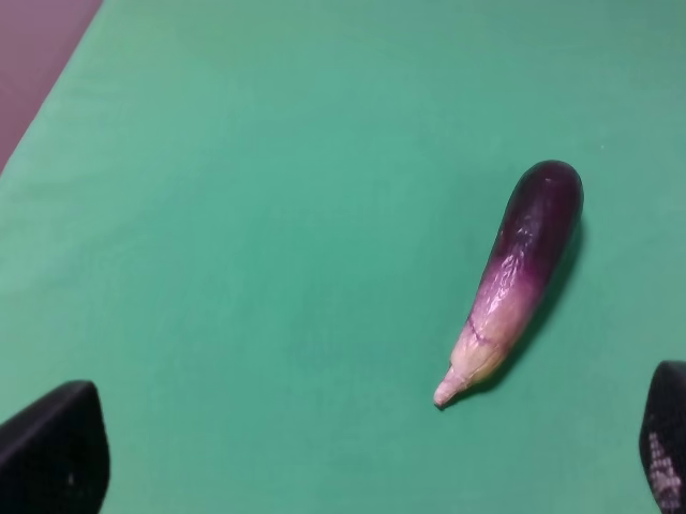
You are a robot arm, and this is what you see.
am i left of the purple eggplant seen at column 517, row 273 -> Yes
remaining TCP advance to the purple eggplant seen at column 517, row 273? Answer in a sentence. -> Measured along the approach axis, the fingertips are short of the purple eggplant seen at column 517, row 273 by 0.223 metres.
